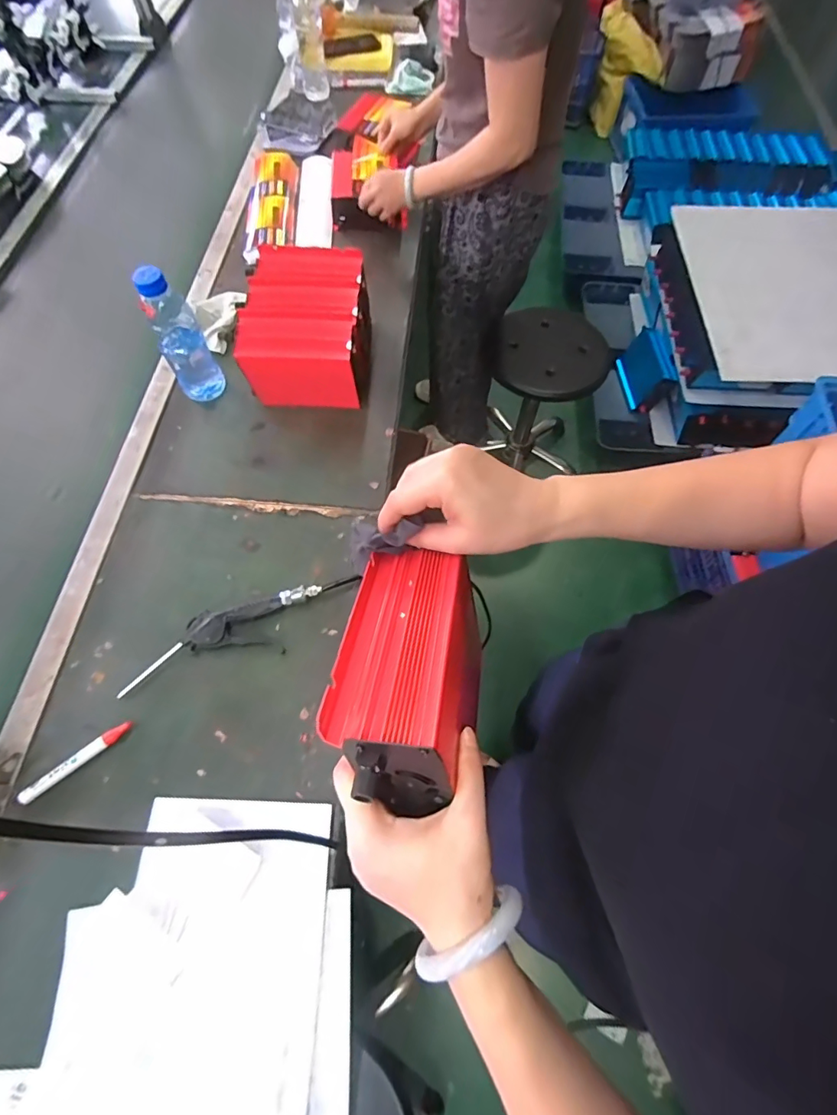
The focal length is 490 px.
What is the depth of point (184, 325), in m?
0.700
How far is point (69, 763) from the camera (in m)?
0.577
